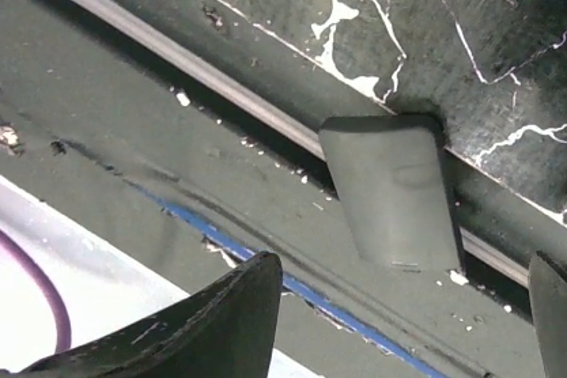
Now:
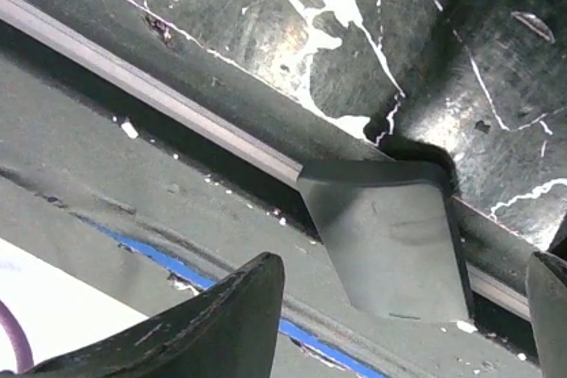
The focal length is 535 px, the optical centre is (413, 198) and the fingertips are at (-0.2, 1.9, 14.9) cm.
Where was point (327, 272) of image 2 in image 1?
[339, 229]
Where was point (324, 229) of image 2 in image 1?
[340, 178]
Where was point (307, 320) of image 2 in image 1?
[321, 283]
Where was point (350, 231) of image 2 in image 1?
[361, 178]
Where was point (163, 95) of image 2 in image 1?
[211, 75]
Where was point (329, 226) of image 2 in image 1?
[344, 174]
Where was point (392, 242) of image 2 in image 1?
[395, 187]
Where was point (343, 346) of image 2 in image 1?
[351, 307]
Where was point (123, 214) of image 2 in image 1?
[168, 181]
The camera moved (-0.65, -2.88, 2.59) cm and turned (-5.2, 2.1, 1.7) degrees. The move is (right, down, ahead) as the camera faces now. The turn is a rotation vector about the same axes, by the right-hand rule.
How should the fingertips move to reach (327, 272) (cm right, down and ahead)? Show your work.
In image 1: (339, 229)
Lens distortion: small
Corrected for the turn = (339, 229) rotated by (5.2, -2.1, -1.7) degrees = (319, 183)
Disparity in y = 183 − 272 = -89 px
Pixels from centre = 183 − 198 = -15 px
Depth = (focal length × move down − pixels from centre × move ahead) / disparity = (535 × (-2.88) − (-15) × 2.59) / (-89) = (-1540.8 − (-38.85)) / (-89) = -1501.95 / (-89) = 16.9 cm
Right of the camera = (x − centre x) × depth / focal length = (327 − 413) × 16.9 / 535 = -2.7 cm
Down from the camera = (y − centre y) × depth / focal length = (272 − 198) × 16.9 / 535 = 2.3 cm
From the fingertips = (right, down, depth) − fingertips = (-2.7, 2.3, 16.9) − (-0.2, 1.9, 14.9) = (-2.5, 0.4, 2.0) cm
Would closing now pinch that exact spot? maybe
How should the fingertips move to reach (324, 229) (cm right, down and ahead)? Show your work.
In image 1: (340, 178)
Lens distortion: small
Corrected for the turn = (340, 178) rotated by (5.2, -2.1, -1.7) degrees = (318, 131)
Disparity in y = 131 − 229 = -98 px
Pixels from centre = 131 − 198 = -67 px
Depth = (focal length × move down − pixels from centre × move ahead) / disparity = (535 × (-2.88) − (-67) × 2.59) / (-98) = (-1540.8 − (-173.53)) / (-98) = -1367.27 / (-98) = 14.0 cm
Right of the camera = (x − centre x) × depth / focal length = (324 − 413) × 14.0 / 535 = -2.3 cm
Down from the camera = (y − centre y) × depth / focal length = (229 − 198) × 14.0 / 535 = 0.8 cm
From the fingertips = (right, down, depth) − fingertips = (-2.3, 0.8, 14.0) − (-0.2, 1.9, 14.9) = (-2.1, -1.1, -0.9) cm
Would closing now pinch that exact spot? maybe
